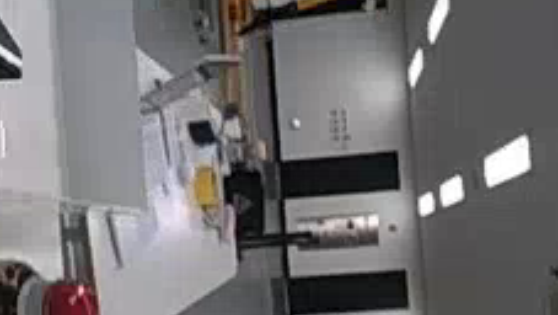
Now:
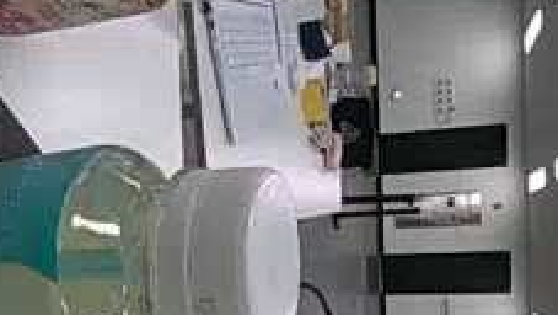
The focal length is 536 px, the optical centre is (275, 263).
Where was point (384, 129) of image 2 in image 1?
[285, 156]
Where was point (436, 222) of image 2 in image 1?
[337, 244]
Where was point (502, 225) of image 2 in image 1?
[398, 245]
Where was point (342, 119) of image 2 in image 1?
[235, 191]
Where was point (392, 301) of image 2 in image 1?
out of view
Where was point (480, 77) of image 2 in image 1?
[372, 108]
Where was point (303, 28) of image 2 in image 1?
[192, 127]
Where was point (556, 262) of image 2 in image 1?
[446, 281]
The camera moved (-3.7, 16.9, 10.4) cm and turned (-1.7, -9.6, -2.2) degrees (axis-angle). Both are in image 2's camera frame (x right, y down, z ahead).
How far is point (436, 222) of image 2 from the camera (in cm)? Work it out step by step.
Same point in image 1: (337, 244)
Lens distortion: small
With the camera's turn undone = (337, 244) rotated by (1.7, 9.6, 2.2) degrees = (432, 231)
Parallax in y = 231 - 222 = 9 px, too small to triangulate
Depth by eye ≈ 911.2 cm
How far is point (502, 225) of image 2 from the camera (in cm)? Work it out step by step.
Same point in image 1: (398, 245)
Lens distortion: small
With the camera's turn undone = (398, 245) rotated by (1.7, 9.6, 2.2) degrees = (498, 234)
Parallax in y = 234 - 225 = 9 px, too small to triangulate
Depth by eye ≈ 888.9 cm
